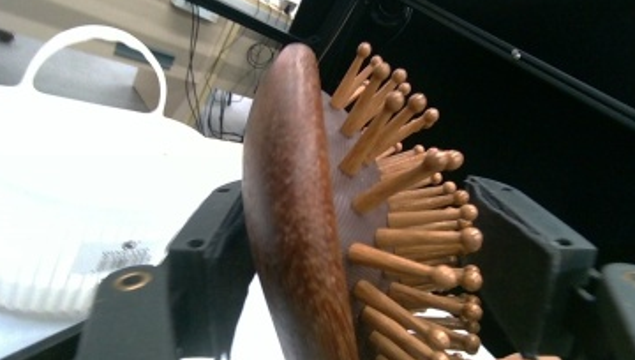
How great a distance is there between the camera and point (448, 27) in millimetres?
1231

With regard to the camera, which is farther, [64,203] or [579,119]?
[579,119]

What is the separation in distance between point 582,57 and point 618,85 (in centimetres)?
12.0

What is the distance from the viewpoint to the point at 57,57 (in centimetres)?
184.2

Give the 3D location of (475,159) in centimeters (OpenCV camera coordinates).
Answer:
(51.7, -6.6, 124.5)

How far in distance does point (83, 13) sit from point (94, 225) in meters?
1.311

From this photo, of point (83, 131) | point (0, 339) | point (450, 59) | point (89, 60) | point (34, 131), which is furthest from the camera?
point (89, 60)

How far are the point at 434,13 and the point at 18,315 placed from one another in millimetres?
1349

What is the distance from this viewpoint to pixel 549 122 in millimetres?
1077

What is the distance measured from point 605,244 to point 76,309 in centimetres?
120.8

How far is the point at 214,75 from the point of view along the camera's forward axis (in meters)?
1.622

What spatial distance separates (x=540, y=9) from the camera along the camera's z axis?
1.118 metres

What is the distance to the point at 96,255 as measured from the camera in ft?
0.734

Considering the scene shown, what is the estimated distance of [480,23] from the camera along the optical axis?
122.5 centimetres

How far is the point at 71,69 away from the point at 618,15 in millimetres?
2120

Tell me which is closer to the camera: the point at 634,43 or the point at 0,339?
the point at 0,339

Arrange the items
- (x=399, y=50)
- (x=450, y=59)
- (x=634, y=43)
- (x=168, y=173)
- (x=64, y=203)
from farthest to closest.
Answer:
(x=399, y=50)
(x=450, y=59)
(x=634, y=43)
(x=168, y=173)
(x=64, y=203)

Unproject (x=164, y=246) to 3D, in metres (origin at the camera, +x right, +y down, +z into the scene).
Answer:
(-0.101, 0.044, 0.253)

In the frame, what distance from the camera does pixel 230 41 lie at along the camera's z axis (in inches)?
61.24

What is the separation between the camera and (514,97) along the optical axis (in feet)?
3.743

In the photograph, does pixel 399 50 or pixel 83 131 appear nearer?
pixel 83 131

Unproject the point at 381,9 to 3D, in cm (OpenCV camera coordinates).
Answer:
(24.2, -64.0, 143.7)

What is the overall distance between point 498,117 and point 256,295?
107.5 centimetres
